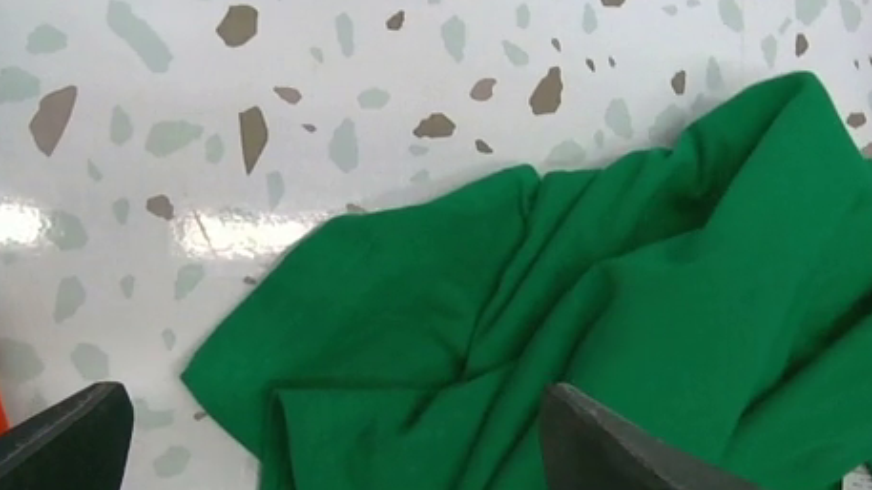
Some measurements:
Measured from the fingertips, the green cloth seen at (739, 286) is 223 mm away.
